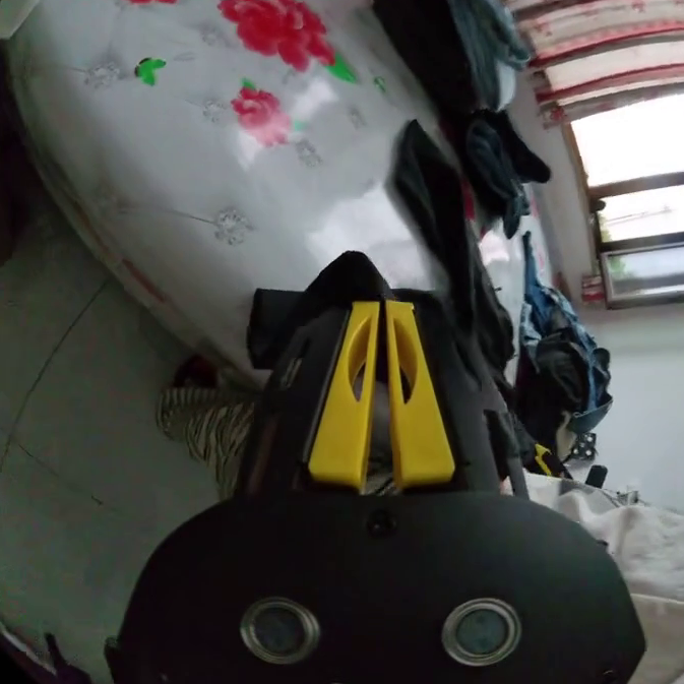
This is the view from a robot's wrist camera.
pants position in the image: (435, 212)
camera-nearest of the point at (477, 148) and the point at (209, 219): The point at (209, 219).
